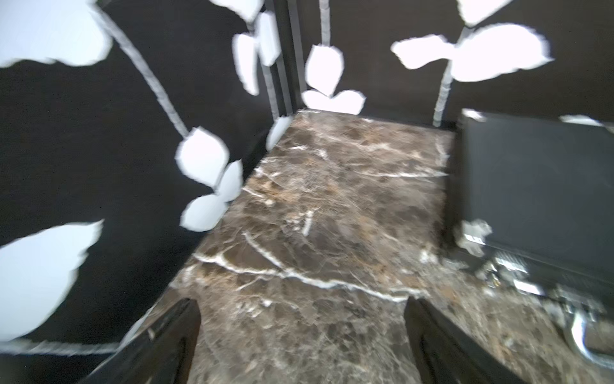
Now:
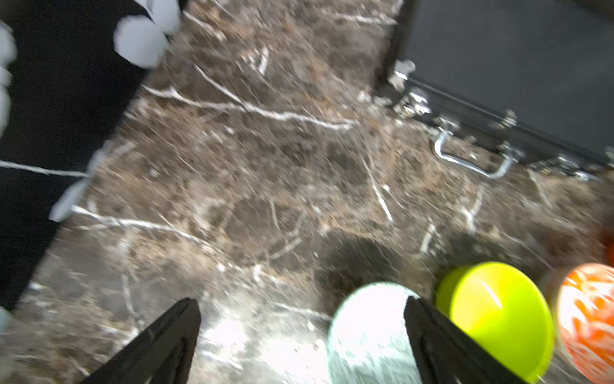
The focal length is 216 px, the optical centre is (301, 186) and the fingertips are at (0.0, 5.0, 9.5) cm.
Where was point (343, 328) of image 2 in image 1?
out of view
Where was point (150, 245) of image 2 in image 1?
out of view
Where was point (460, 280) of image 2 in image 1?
out of view
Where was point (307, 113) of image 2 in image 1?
[357, 279]
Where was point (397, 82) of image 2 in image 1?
[471, 246]
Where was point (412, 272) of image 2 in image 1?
out of view
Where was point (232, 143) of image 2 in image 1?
[266, 321]
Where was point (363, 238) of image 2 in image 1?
out of view
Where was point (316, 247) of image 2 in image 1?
out of view
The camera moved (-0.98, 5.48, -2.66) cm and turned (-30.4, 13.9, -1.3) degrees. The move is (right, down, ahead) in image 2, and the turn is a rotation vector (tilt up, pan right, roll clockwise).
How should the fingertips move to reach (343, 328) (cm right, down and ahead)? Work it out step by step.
Match in image 1: out of view, so can't triangulate
Depth by eye: about 25.0 cm
Right of the camera: about 4.9 cm
Down from the camera: about 15.5 cm
Offset = (right, down, depth) - fingertips = (4.9, 15.5, 25.0) - (0.0, 5.0, 9.5) = (4.9, 10.5, 15.5) cm
Between the fingers? no
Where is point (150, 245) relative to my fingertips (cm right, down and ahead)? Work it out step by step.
Match in image 1: out of view, so can't triangulate
Depth by eye: about 25.2 cm
Right of the camera: about -17.7 cm
Down from the camera: about 6.5 cm
Offset = (right, down, depth) - fingertips = (-17.7, 6.5, 25.2) - (0.0, 5.0, 9.5) = (-17.7, 1.5, 15.7) cm
Between the fingers? no
